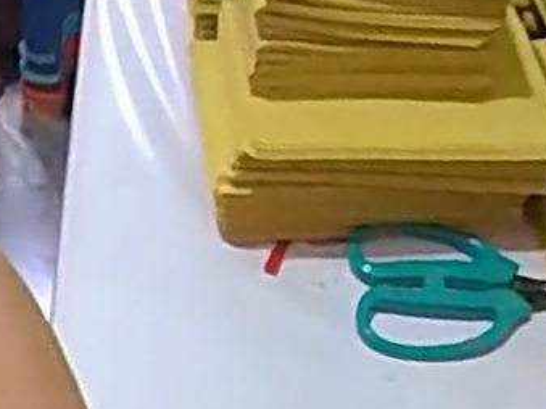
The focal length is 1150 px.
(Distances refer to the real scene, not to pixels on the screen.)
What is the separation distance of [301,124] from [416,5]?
0.077 metres

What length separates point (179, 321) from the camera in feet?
1.825

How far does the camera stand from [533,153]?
56.0 cm

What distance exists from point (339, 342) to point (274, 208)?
7.3cm

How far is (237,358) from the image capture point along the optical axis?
54.9 centimetres

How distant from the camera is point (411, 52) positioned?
0.552m

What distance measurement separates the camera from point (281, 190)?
553 millimetres

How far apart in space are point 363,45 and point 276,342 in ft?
0.480

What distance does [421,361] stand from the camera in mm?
535

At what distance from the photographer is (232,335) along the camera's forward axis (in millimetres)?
549

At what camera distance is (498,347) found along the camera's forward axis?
543 millimetres

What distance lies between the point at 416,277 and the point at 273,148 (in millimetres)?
103

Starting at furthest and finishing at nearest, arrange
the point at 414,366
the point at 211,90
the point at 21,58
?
the point at 21,58, the point at 211,90, the point at 414,366

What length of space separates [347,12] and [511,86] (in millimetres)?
99

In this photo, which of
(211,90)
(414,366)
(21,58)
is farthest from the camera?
(21,58)

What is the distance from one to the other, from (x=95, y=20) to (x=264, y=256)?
0.226 meters

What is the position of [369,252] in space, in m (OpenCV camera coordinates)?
(0.049, 0.024, 0.580)

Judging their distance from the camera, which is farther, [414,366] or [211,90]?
[211,90]

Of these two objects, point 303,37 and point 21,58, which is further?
point 21,58

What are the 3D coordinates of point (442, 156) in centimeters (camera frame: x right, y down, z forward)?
(8.1, -2.3, 55.1)

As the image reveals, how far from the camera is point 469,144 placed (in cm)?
55.4

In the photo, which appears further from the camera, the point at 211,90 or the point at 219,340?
the point at 211,90

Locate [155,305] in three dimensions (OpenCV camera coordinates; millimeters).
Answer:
(-58, 49, 562)
